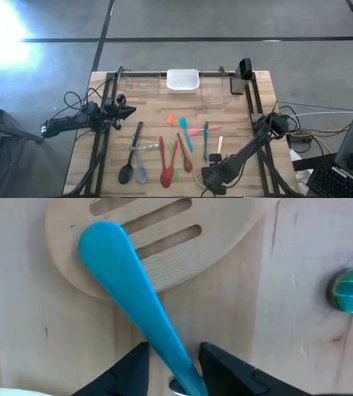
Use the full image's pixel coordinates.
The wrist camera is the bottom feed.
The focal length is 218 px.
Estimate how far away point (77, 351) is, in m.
0.10
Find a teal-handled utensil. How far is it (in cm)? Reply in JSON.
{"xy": [350, 291], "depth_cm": 8.7}
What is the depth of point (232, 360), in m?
0.09
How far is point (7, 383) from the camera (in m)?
0.10
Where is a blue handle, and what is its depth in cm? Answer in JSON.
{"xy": [128, 272], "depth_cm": 8.2}
